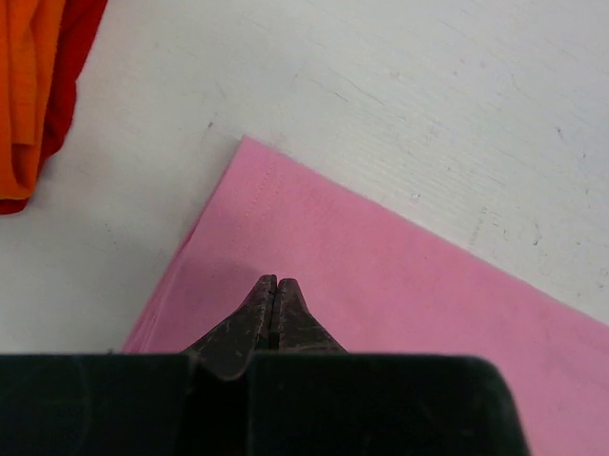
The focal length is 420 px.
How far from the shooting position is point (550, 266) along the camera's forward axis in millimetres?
212

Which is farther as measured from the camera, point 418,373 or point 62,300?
point 62,300

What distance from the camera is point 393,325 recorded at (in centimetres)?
19.6

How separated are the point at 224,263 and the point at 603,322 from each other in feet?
0.641

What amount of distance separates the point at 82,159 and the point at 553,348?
0.242 m

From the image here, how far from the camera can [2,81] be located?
0.439 ft

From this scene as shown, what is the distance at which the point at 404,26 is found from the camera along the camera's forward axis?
21.1 centimetres

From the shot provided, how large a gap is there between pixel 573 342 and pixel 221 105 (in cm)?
21.0

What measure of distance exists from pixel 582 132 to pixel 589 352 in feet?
0.375

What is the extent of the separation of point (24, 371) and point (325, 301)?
16.4 centimetres

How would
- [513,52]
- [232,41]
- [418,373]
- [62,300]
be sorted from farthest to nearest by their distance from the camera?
[513,52]
[232,41]
[62,300]
[418,373]

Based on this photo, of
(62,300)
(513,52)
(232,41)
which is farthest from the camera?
(513,52)

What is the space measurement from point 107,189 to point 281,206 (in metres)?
0.078

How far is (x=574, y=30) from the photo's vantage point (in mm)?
226

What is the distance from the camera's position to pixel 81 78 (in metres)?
0.183

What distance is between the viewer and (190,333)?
181 millimetres

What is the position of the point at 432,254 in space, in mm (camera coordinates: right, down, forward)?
(62, 13, 202)

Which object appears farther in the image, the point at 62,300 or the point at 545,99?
the point at 545,99

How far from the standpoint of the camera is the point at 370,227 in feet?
0.652

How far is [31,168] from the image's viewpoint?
152 mm

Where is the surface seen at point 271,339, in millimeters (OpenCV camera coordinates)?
(-7, 24, 90)

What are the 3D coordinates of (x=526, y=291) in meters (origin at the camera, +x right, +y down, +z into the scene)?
(0.111, 0.032, 0.208)

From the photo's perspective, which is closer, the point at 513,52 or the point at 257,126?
the point at 257,126
